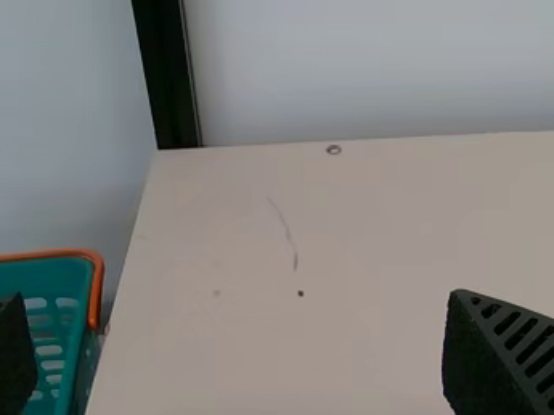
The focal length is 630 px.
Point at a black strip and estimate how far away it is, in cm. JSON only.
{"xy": [161, 37], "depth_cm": 53.5}
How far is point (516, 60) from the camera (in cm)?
60.3
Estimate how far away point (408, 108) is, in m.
0.63
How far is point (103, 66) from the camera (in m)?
0.58
